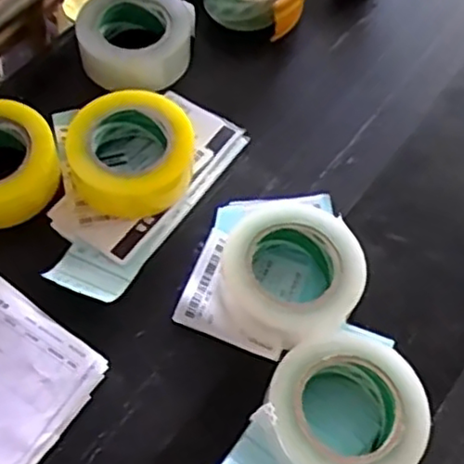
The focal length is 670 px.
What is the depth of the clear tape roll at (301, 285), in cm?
60.0
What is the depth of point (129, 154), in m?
0.636
